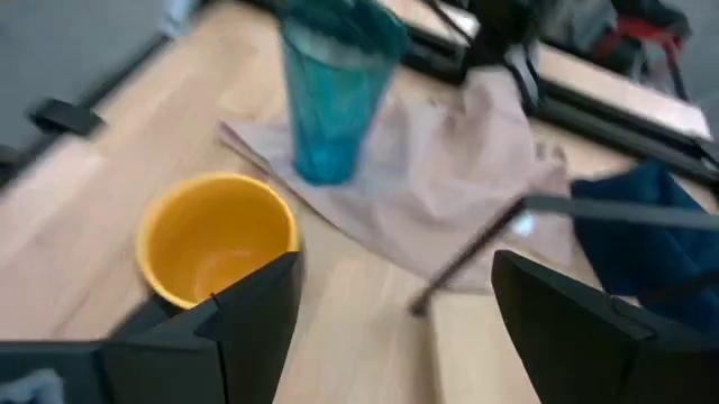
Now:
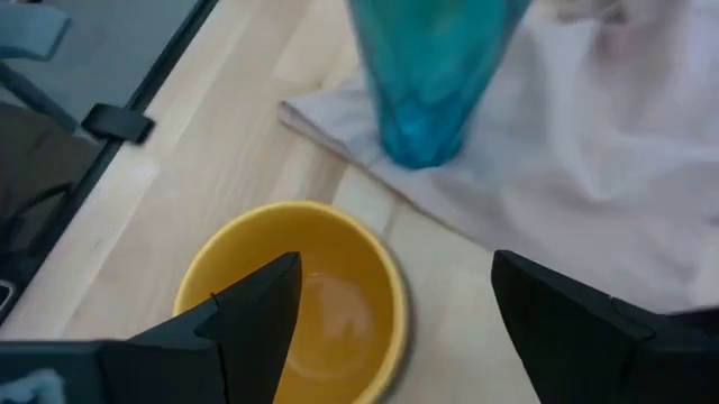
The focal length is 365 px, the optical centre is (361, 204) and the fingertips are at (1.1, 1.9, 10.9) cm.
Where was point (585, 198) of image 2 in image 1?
[431, 218]
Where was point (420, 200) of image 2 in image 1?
[319, 207]
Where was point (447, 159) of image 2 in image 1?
[340, 181]
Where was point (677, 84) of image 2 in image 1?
[490, 155]
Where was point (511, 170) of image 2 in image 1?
[384, 193]
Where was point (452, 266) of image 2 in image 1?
[335, 254]
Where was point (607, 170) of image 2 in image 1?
[445, 201]
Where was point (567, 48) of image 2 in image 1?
[427, 121]
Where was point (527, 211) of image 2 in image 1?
[392, 222]
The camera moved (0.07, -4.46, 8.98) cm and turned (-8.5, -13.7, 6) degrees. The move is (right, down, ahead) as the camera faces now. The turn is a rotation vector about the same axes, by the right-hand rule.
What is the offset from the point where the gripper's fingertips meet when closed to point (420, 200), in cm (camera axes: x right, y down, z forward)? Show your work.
Match in image 1: (319, 207)
Lens distortion: small
Corrected for the turn = (319, 207) rotated by (8.5, 13.7, -6) degrees = (404, 152)
Parallax in y = 152 − 200 = -48 px
Pixels from centre = 152 − 204 = -52 px
Depth = (focal length × move down − pixels from centre × move ahead) ÷ parallax = (365 × (-4.46) − (-52) × 8.98) ÷ (-48) = (-1627.9 − (-466.96)) ÷ (-48) = -1160.94 ÷ (-48) = 24.2 cm
Right of the camera = (x − centre x) × depth ÷ focal length = (420 − 361) × 24.2 ÷ 365 = 3.9 cm
Down from the camera = (y − centre y) × depth ÷ focal length = (200 − 204) × 24.2 ÷ 365 = -0.3 cm
Offset = (right, down, depth) − fingertips = (3.9, -0.3, 24.2) − (1.1, 1.9, 10.9) = (2.8, -2.2, 13.3) cm
Between the fingers? no
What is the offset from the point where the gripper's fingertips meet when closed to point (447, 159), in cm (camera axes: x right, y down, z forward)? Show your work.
Match in image 1: (340, 181)
Lens distortion: small
Corrected for the turn = (340, 181) rotated by (8.5, 13.7, -6) degrees = (423, 123)
Parallax in y = 123 − 159 = -36 px
Pixels from centre = 123 − 204 = -81 px
Depth = (focal length × move down − pixels from centre × move ahead) ÷ parallax = (365 × (-4.46) − (-81) × 8.98) ÷ (-36) = (-1627.9 − (-727.38)) ÷ (-36) = -900.52 ÷ (-36) = 25.0 cm
Right of the camera = (x − centre x) × depth ÷ focal length = (447 − 361) × 25.0 ÷ 365 = 5.9 cm
Down from the camera = (y − centre y) × depth ÷ focal length = (159 − 204) × 25.0 ÷ 365 = -3.1 cm
Offset = (right, down, depth) − fingertips = (5.9, -3.1, 25.0) − (1.1, 1.9, 10.9) = (4.8, -5.0, 14.1) cm
Between the fingers? no
